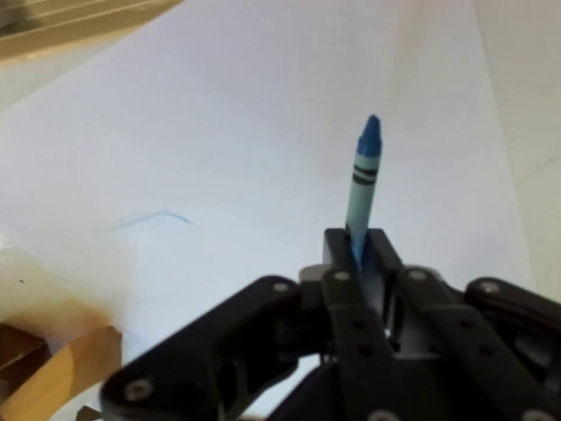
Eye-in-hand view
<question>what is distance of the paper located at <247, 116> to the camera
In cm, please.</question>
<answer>Approximately 17.4 cm.</answer>
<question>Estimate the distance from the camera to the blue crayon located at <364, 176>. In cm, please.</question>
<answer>Approximately 14.0 cm.</answer>
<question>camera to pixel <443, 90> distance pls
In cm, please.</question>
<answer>Approximately 17.3 cm.</answer>
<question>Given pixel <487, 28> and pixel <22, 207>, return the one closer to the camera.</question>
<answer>Pixel <487, 28>.</answer>
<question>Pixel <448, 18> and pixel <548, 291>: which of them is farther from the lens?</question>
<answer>Pixel <548, 291>.</answer>
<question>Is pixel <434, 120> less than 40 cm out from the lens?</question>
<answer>Yes.</answer>
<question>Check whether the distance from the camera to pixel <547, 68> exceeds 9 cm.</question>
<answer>Yes.</answer>
